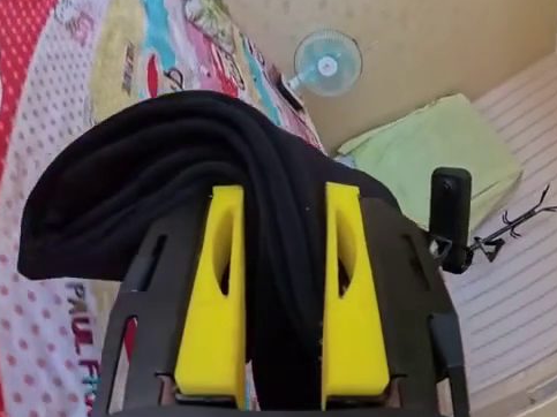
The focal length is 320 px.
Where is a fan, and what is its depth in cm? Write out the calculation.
Pixel: (326, 63)
Edges: (294, 61), (361, 64)
Size in pixels = √((361 - 294)² + (64 - 61)²) = 67 px
Actual size ≈ 33.9 cm
Depth = focal length · actual size / size in pixels = 320 · 33.9 / 67 = 161.9 cm
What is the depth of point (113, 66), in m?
0.502
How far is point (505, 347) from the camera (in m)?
1.924
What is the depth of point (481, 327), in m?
2.050
